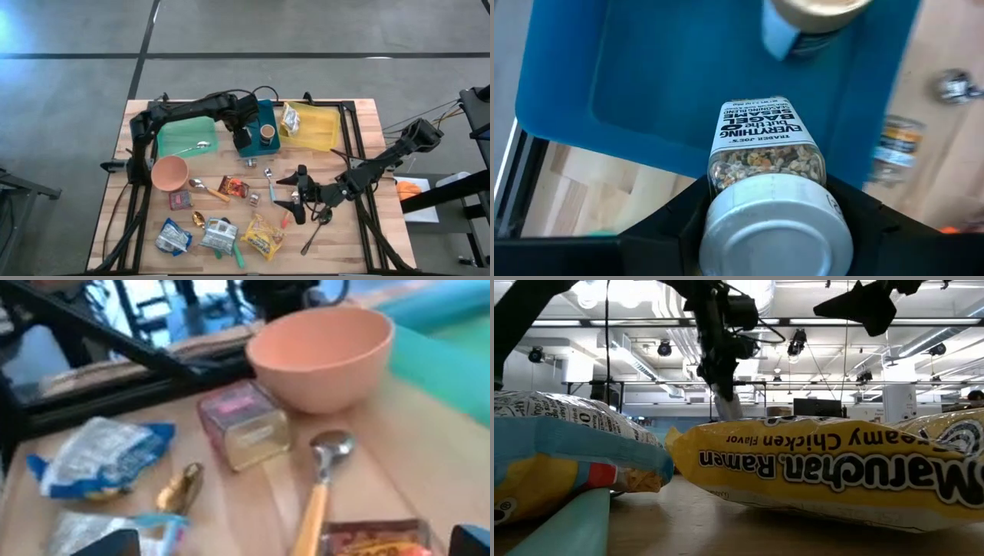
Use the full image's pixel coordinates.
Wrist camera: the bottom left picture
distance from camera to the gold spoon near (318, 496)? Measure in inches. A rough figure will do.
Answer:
Around 16 inches
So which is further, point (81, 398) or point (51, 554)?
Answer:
Point (81, 398)
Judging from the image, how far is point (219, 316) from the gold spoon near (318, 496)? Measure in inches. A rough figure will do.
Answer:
Around 99 inches
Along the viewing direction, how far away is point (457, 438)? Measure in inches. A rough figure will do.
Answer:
Around 18 inches
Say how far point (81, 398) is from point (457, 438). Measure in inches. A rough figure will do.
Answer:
Around 18 inches
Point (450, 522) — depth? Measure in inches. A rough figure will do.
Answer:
Around 15 inches
